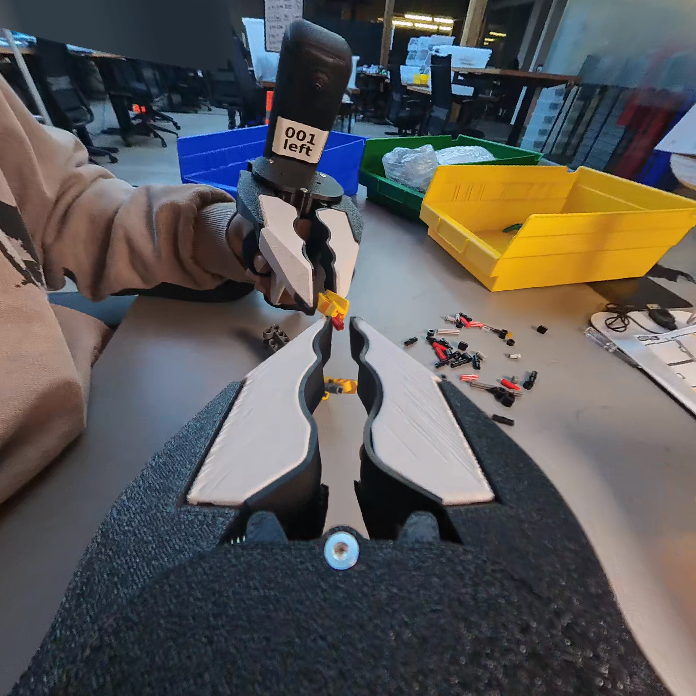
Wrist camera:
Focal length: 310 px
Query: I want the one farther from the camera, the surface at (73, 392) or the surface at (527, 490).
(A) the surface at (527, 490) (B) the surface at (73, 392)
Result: (B)
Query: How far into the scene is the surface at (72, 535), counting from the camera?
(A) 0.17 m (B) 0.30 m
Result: (A)
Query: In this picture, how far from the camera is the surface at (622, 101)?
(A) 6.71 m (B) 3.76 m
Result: (B)
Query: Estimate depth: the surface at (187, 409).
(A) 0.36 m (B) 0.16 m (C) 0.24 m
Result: (C)
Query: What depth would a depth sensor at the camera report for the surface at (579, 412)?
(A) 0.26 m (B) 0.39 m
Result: (A)
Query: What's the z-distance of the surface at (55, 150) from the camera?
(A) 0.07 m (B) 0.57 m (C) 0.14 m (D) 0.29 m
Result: (D)
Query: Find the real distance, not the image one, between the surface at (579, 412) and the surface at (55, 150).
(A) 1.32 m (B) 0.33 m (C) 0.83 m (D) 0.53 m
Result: (D)
